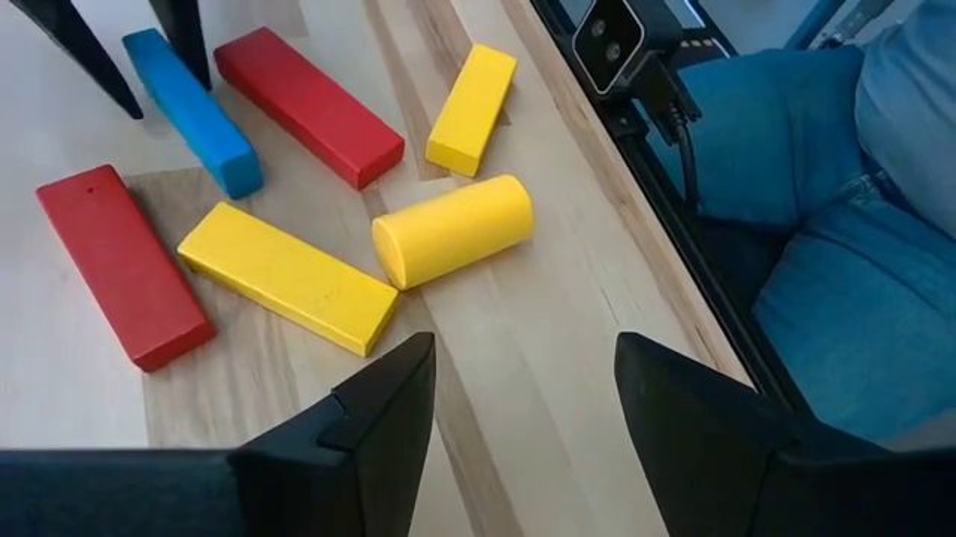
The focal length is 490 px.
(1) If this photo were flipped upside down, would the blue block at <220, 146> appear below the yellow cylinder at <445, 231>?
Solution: yes
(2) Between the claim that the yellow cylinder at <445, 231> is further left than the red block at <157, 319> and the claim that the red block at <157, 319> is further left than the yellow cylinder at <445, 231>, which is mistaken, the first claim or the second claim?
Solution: the first claim
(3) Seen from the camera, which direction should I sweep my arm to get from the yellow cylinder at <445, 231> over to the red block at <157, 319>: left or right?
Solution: left
